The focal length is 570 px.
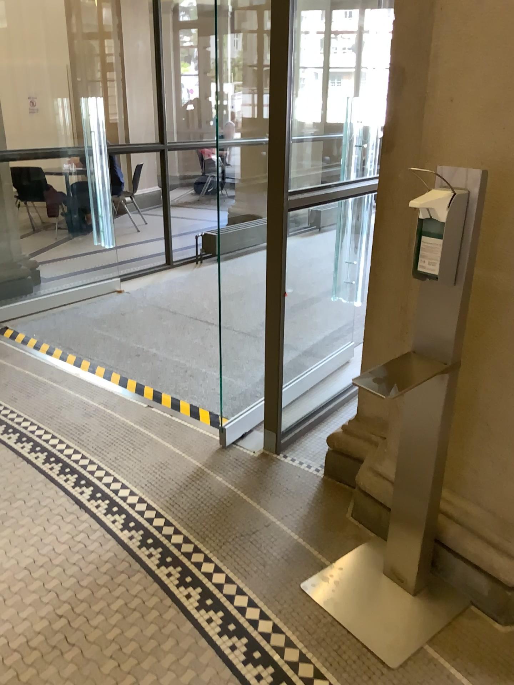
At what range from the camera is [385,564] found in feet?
6.47

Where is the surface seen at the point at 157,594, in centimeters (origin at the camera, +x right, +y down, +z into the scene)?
(-33, 83, 187)

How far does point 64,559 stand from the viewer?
2.01 metres

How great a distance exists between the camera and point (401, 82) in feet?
6.23

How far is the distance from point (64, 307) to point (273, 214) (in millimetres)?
2731

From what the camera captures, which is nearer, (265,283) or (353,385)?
(265,283)

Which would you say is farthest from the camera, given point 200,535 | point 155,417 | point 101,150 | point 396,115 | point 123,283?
point 123,283

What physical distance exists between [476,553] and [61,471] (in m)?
1.70

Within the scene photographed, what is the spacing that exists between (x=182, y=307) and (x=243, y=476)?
87.3 inches

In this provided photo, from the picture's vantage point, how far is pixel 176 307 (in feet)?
14.7

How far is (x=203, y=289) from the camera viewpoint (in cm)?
486

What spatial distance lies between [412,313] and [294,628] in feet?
3.50

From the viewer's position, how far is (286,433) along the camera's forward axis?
279 centimetres

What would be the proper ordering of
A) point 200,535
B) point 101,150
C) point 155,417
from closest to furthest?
point 200,535 < point 155,417 < point 101,150

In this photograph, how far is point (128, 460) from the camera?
2.59 metres

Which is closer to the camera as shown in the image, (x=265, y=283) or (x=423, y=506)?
(x=423, y=506)

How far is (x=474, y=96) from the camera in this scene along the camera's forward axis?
61.2 inches

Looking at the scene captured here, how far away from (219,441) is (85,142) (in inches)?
115

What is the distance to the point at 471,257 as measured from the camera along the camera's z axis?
1.52 meters

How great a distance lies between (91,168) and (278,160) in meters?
2.81

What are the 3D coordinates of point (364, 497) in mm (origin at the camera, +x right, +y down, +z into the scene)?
(424, 628, 2279)

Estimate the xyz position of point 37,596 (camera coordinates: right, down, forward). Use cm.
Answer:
(-72, 84, 186)

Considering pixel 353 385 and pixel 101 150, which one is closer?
pixel 353 385
